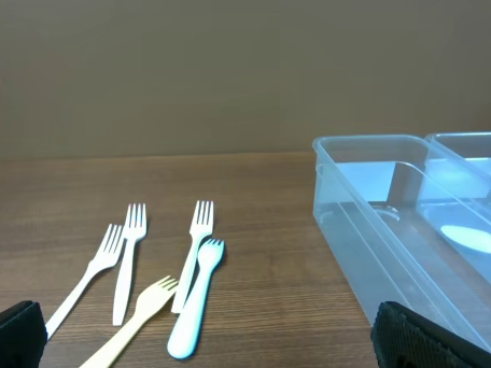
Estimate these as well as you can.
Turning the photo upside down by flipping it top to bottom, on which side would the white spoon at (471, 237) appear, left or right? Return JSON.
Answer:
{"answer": "right"}
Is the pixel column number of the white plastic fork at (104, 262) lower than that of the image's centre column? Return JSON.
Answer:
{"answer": "yes"}
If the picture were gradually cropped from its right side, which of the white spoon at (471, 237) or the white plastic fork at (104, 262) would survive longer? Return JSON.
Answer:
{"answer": "the white plastic fork"}
